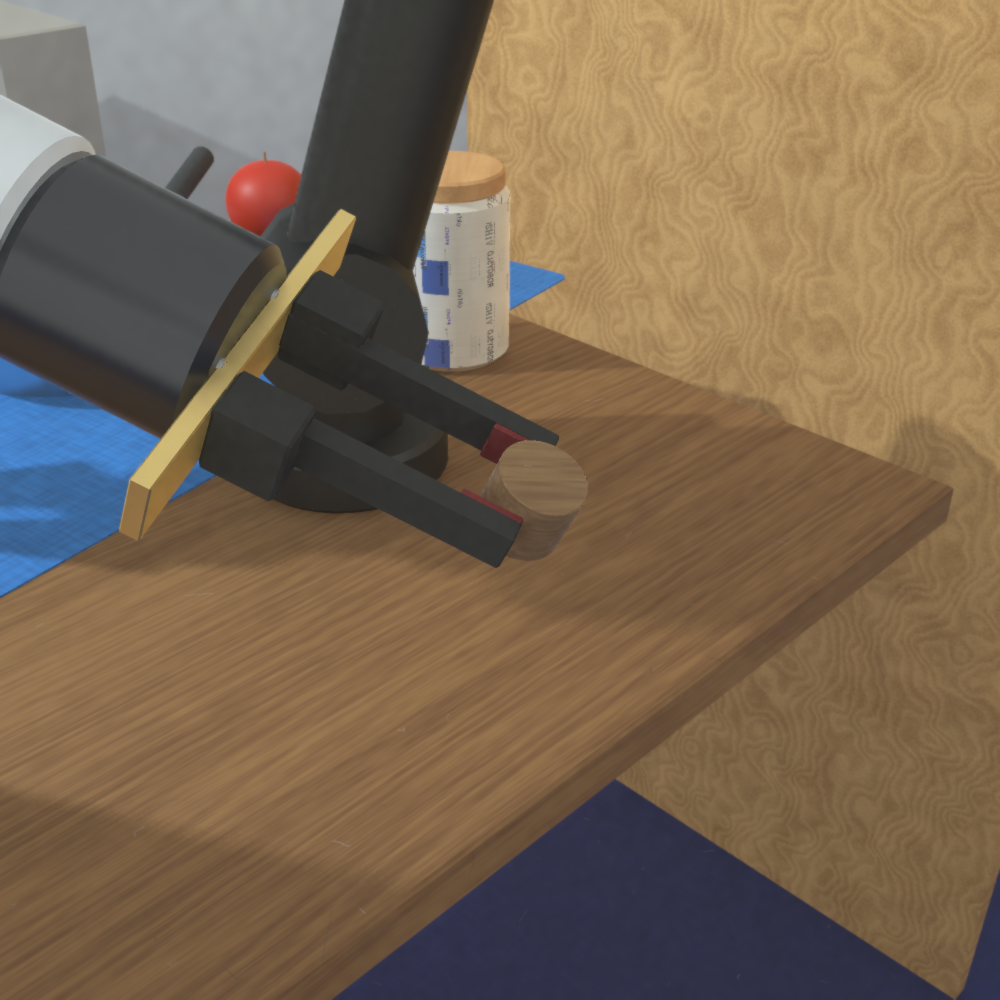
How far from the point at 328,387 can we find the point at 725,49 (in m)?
0.611

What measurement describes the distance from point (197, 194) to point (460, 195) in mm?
2639

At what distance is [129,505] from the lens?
31.6 cm

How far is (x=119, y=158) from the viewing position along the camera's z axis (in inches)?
128.91

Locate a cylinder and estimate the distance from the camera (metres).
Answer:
[537,495], 0.351 metres

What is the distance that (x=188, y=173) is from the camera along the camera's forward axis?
1.171 meters

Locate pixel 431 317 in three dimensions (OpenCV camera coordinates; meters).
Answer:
(-0.050, -0.134, 0.939)

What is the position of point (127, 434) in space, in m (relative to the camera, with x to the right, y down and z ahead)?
(-0.257, -0.045, 0.879)

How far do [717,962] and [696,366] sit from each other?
67.2 centimetres

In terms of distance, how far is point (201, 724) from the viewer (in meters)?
0.628

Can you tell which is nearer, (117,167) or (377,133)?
(117,167)

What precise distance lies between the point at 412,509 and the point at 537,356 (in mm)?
657

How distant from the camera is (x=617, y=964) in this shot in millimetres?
1437

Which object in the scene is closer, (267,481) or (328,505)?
(267,481)

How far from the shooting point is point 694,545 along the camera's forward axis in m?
0.767

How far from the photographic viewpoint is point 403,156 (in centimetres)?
70.9

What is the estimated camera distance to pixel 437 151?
2.370ft

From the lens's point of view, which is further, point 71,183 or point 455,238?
point 455,238
